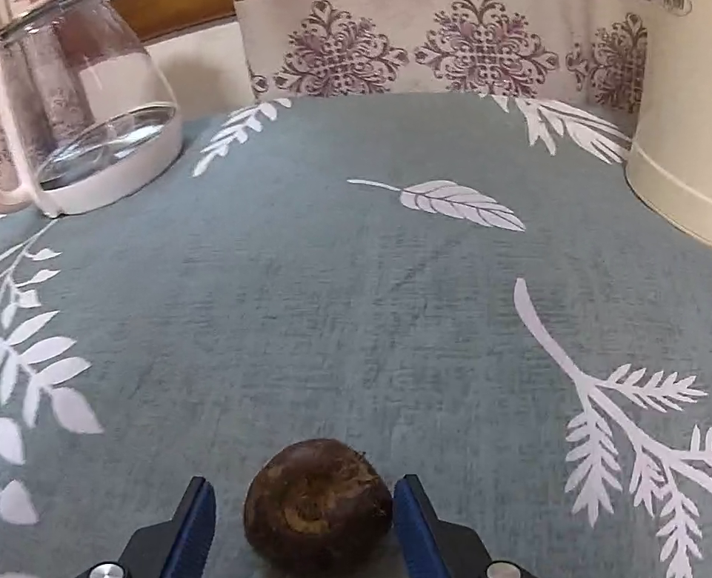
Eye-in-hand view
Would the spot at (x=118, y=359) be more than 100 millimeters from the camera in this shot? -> Yes
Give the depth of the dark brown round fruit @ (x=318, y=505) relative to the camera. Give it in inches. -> 4.5 inches
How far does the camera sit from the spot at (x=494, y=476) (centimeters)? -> 13.5 centimeters
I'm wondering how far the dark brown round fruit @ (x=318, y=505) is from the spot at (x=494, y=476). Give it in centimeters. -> 6.0 centimeters
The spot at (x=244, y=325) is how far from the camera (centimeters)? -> 19.9 centimeters
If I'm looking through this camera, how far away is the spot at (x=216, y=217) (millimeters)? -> 276 millimeters
